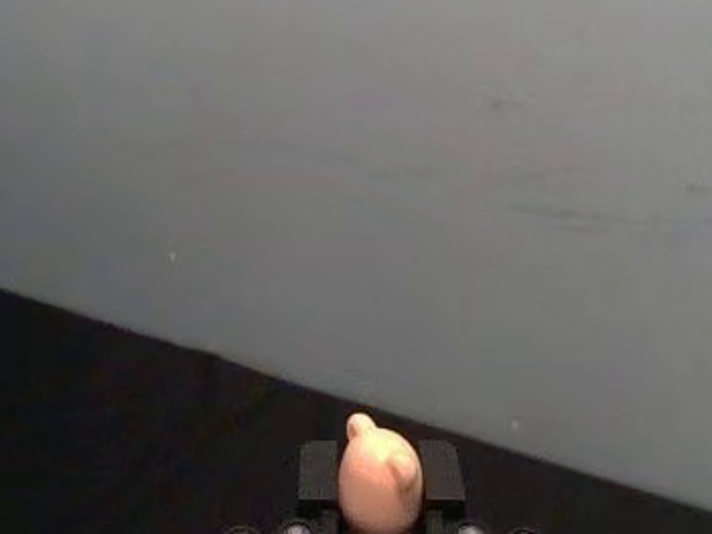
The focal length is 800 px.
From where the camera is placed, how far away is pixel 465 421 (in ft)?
1.77

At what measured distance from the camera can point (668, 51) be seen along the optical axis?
0.39 meters

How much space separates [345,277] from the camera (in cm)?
54.9

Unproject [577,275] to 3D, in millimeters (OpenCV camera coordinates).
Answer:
(126, 4, 462)

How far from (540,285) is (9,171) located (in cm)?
48.8

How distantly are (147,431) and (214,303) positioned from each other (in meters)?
0.12

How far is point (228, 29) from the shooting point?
0.53 metres

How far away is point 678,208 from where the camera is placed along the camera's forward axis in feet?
1.37

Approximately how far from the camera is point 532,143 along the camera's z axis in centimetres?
44.6

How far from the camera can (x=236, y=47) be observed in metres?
0.53

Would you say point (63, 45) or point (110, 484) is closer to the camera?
point (110, 484)

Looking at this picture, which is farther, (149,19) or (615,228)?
(149,19)

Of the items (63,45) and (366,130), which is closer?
(366,130)

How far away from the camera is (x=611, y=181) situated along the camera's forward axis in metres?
0.43

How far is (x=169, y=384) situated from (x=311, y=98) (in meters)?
0.24

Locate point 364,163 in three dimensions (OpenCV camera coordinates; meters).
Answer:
(0.005, -0.066, 0.508)

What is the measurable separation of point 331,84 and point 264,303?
0.593 feet

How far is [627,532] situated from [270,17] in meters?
0.37

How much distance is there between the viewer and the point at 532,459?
19.75 inches

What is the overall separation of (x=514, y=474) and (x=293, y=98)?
0.27 metres

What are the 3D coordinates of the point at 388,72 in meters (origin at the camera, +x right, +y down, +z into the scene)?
(0.019, -0.118, 0.476)
